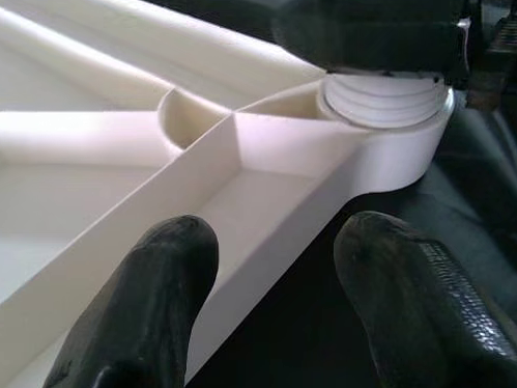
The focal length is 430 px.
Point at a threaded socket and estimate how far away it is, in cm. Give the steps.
Position in the image: (386, 102)
Edges: (323, 100), (443, 103)
Apparent span = √((443 - 323)² + (103 - 100)²) = 120 px
Physical span ≈ 4.6 cm
Depth = focal length · physical span / apparent span = 430 · 4.6 / 120 = 16.5 cm
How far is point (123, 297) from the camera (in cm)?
6.4
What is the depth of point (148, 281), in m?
0.067
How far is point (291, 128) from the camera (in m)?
0.159
